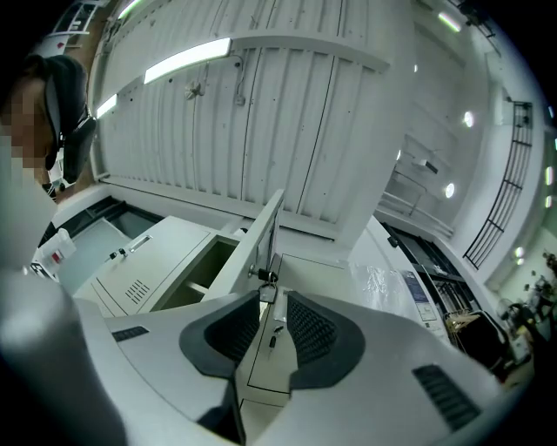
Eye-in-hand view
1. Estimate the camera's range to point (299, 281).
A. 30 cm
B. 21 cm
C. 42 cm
C.
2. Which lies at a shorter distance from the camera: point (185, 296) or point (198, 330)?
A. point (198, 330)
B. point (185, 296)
A.
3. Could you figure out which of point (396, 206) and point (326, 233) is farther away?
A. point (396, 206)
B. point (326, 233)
A.
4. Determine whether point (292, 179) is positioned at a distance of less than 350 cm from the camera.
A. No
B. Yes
B.
